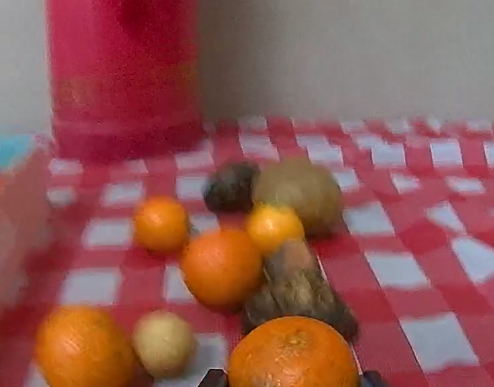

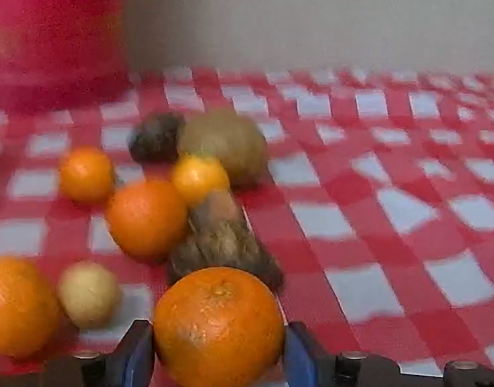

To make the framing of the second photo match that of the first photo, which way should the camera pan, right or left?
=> left
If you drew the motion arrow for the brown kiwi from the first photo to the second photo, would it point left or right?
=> left
